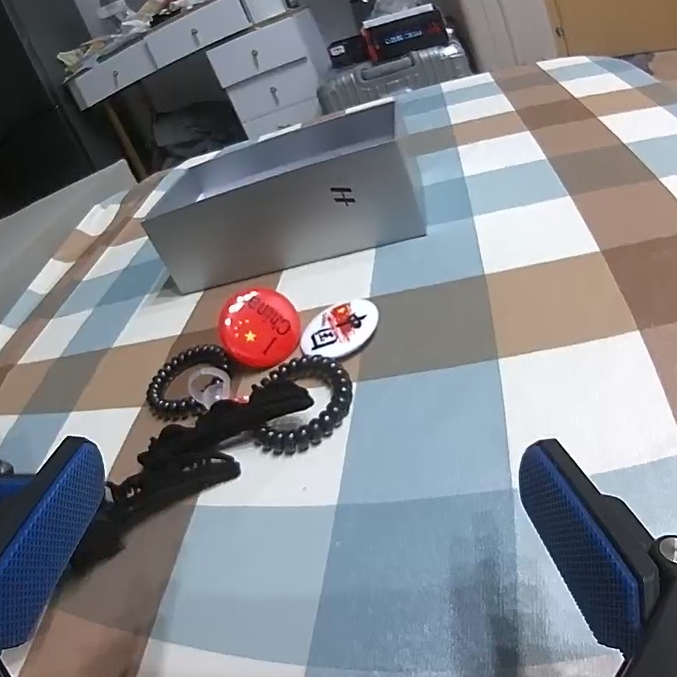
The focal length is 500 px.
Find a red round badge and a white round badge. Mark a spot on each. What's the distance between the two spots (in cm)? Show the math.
Red round badge: pixel (258, 324), depth: about 25.4 cm
White round badge: pixel (343, 328), depth: about 24.4 cm
Offset across the image: about 4.3 cm
Depth offset = 25.4 - 24.4 = 1.0 cm
Total distance = sqrt(offset across the image^2 + depth offset^2) = sqrt(4.3^2 + 1.0^2) = 4.4 cm
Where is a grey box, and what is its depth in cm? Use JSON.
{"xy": [334, 186], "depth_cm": 28.8}
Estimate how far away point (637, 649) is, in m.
0.04
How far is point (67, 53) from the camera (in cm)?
175.6
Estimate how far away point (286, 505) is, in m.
0.18
